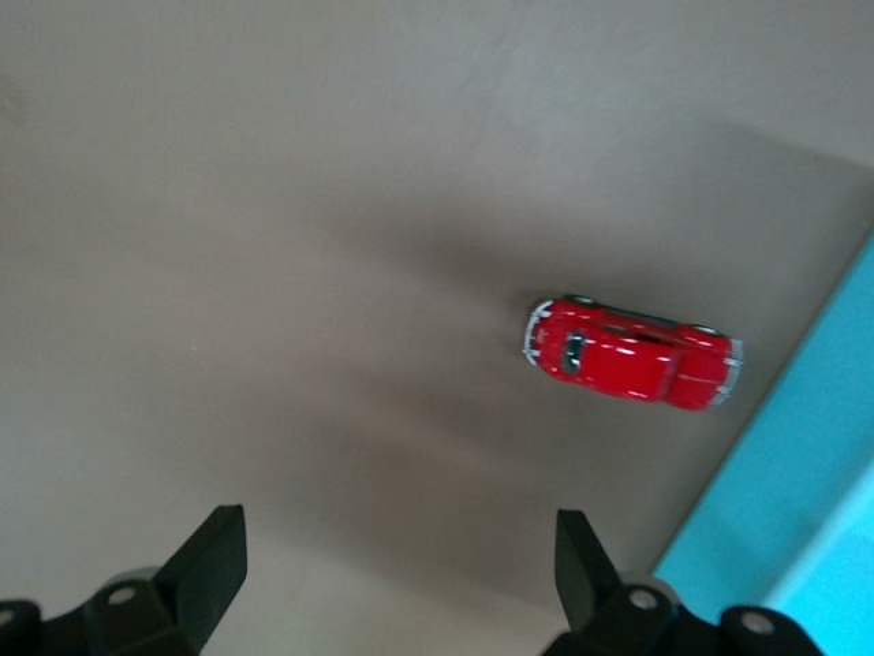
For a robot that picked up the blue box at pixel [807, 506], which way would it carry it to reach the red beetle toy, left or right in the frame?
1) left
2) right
1
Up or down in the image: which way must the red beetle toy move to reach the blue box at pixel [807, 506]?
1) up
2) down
2
